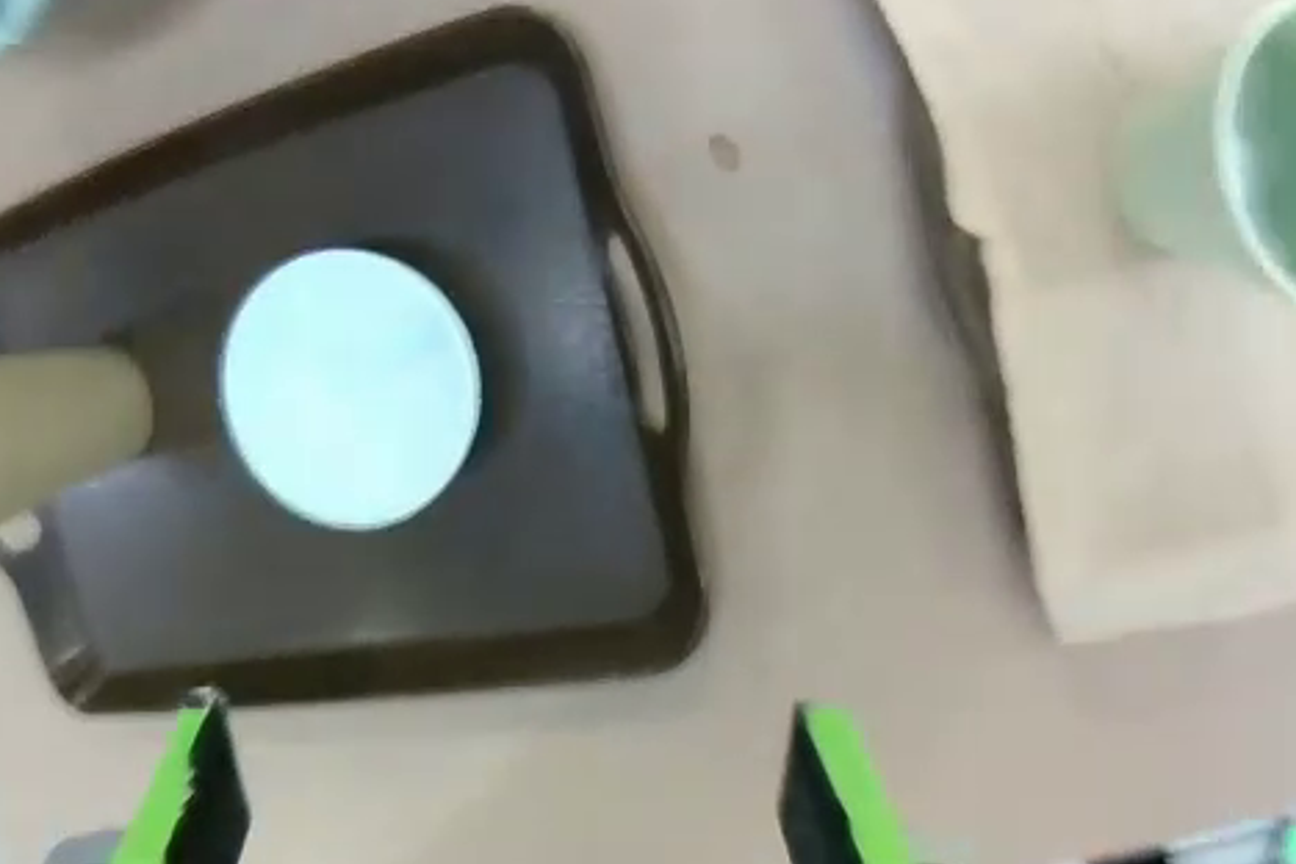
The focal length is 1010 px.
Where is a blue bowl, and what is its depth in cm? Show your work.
Position in the image: (353, 391)
Endpoints: (350, 250), (350, 530)
Span in pixels = 530 − 250 = 280 px
Physical span ≈ 11.7 cm
Distance = focal length × physical span ÷ span in pixels = 1010 × 11.7 ÷ 280 = 42.2 cm
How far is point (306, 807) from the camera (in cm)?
54.6
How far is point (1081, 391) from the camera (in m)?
0.35
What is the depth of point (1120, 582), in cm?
35.5
